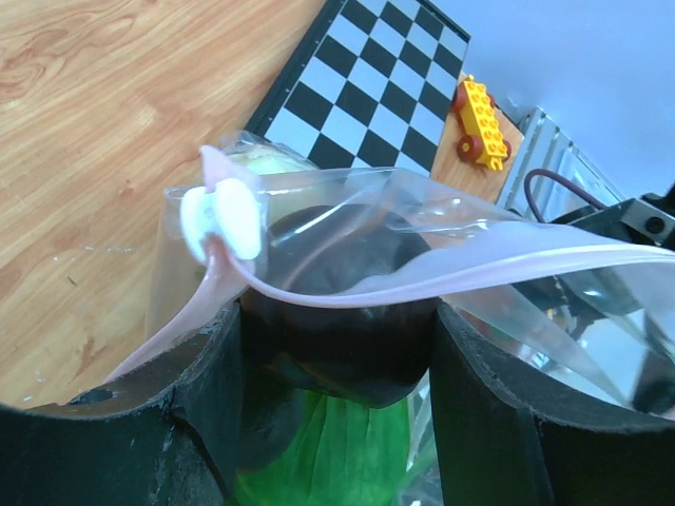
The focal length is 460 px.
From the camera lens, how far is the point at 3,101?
29.9cm

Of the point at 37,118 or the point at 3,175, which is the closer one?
the point at 3,175

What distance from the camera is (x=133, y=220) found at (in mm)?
313

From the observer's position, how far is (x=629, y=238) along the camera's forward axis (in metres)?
0.157

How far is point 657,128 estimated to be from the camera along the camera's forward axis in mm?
580

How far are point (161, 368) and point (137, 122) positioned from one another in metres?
0.299

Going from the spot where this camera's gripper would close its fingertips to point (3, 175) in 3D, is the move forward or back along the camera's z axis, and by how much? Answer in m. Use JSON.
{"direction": "forward", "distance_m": 0.135}

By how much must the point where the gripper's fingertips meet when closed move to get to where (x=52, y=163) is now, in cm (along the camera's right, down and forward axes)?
(-18.8, -7.7, 15.1)

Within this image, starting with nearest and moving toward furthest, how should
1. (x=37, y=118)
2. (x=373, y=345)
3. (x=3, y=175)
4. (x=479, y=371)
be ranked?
(x=479, y=371) → (x=373, y=345) → (x=3, y=175) → (x=37, y=118)

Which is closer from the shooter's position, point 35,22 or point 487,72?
point 35,22

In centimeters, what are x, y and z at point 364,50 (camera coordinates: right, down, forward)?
(2.6, -19.3, 43.3)

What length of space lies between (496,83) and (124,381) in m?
0.666

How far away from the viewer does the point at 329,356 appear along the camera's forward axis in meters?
0.127

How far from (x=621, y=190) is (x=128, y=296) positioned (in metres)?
0.682

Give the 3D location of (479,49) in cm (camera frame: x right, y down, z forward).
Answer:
(19.2, -27.6, 61.2)

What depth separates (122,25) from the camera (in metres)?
0.361

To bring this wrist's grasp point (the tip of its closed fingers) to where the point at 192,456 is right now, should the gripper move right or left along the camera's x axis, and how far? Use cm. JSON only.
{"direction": "left", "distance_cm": 2.8}

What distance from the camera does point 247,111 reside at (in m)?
0.390

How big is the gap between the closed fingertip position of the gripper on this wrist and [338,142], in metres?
0.252

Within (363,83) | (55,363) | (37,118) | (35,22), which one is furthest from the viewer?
(363,83)

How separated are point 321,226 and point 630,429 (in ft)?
0.351

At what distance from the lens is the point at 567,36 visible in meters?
0.553

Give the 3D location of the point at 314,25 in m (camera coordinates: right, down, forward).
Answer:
(-0.020, -0.206, 0.414)

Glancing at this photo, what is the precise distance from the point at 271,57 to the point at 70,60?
167 mm

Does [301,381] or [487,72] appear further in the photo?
[487,72]

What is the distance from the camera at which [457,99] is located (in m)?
0.508

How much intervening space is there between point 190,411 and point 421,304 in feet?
0.238
